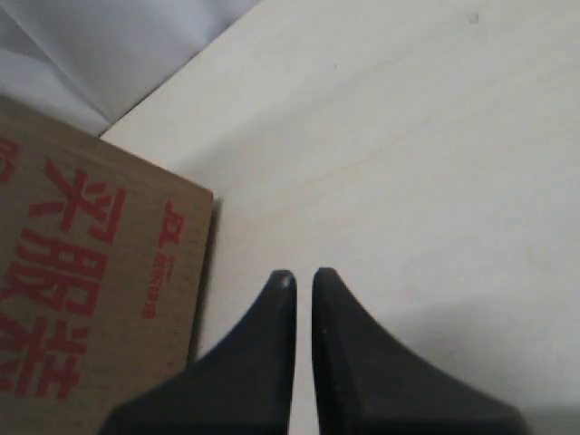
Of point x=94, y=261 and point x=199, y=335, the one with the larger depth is point x=199, y=335.
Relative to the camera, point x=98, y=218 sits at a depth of 17.1 cm.
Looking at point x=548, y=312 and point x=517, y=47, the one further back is point x=517, y=47.
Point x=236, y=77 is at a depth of 27.7 cm.
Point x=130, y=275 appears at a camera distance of 17.8 cm.
